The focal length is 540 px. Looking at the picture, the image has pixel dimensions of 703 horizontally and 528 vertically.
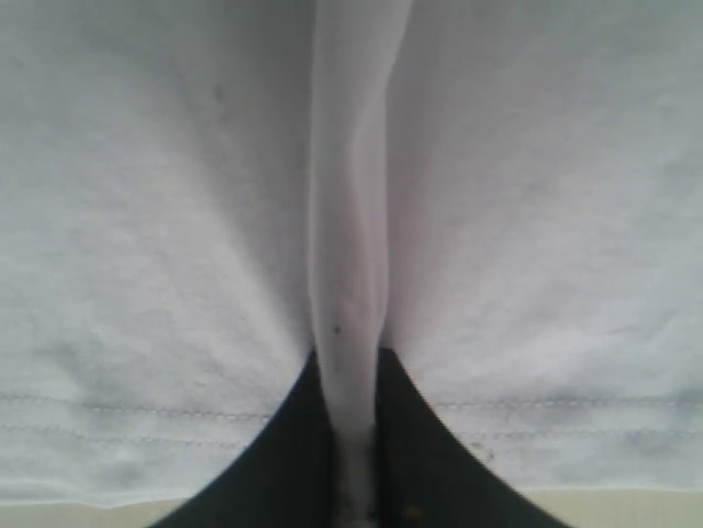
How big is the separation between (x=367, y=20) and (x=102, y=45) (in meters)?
0.051

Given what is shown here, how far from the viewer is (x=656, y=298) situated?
122 millimetres

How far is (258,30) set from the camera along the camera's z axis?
10.4cm

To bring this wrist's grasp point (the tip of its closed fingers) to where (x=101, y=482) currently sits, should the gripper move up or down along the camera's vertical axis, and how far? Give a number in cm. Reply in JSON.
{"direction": "down", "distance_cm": 3.5}

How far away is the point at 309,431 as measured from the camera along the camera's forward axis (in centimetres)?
8.4

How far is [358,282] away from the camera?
11.8 centimetres

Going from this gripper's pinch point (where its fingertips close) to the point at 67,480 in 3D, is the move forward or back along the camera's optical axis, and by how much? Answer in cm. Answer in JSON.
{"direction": "forward", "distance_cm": 3.2}

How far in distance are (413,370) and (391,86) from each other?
6.5 centimetres

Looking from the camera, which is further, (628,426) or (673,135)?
(628,426)

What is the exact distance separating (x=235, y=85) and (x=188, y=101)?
0.035 ft

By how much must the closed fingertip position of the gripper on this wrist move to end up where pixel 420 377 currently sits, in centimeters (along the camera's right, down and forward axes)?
(1.7, 0.0, 0.8)

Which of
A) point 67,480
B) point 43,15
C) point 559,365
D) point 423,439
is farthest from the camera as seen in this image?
point 67,480

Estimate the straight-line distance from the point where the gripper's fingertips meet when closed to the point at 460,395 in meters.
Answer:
0.030

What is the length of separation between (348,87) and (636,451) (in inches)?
4.43

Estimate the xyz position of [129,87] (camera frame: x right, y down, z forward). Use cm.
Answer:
(-4.4, -3.1, 10.9)

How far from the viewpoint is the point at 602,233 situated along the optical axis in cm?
11.8

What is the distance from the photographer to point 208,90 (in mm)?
110

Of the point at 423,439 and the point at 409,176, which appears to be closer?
the point at 423,439

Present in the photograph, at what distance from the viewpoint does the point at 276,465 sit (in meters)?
0.074

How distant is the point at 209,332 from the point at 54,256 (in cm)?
3.8

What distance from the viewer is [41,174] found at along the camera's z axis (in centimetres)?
11.6

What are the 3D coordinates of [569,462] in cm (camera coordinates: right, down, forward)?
(5.5, 5.5, 13.7)

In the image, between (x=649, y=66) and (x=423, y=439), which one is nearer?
(x=423, y=439)

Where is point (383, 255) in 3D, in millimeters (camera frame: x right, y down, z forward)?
(7, 3, 118)

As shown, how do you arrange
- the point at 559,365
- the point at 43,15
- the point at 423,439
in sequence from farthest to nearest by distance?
1. the point at 559,365
2. the point at 43,15
3. the point at 423,439

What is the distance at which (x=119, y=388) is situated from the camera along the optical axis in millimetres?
138

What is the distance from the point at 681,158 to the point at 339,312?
7.8 cm
